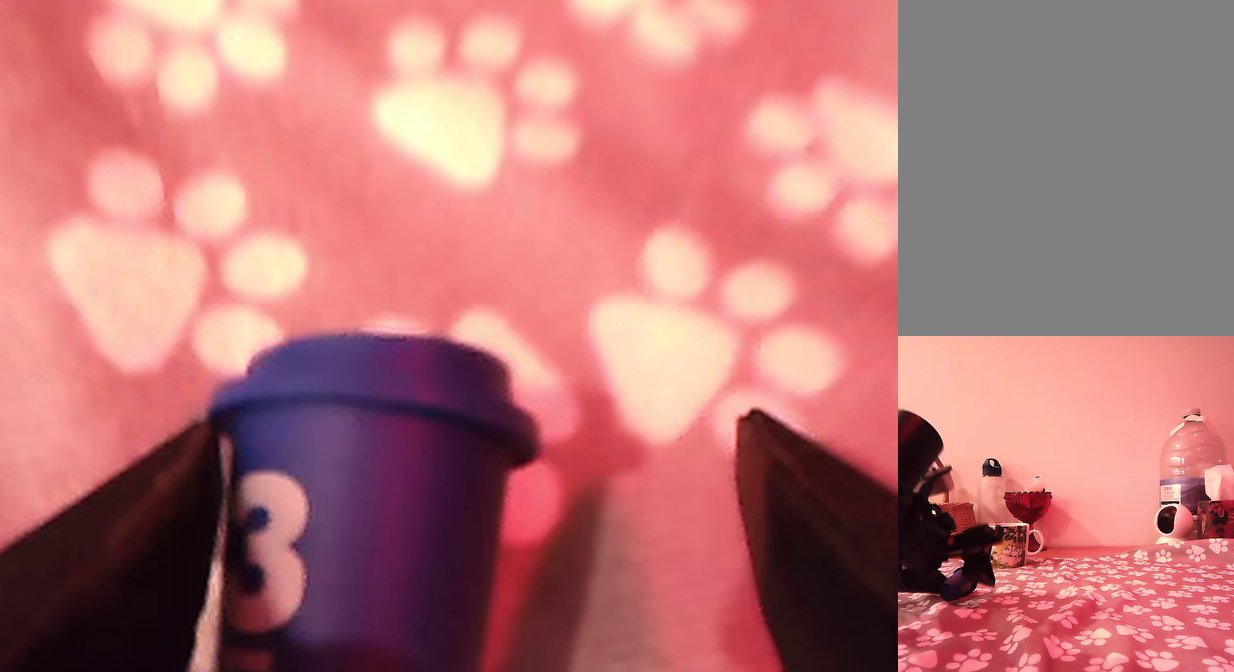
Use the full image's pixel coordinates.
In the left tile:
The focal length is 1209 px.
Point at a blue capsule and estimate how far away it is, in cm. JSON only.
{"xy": [366, 581], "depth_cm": 10.6}
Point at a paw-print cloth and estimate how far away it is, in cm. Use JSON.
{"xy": [445, 68], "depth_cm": 17.5}
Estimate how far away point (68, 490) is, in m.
0.136
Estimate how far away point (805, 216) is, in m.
0.172
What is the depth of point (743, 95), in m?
0.182
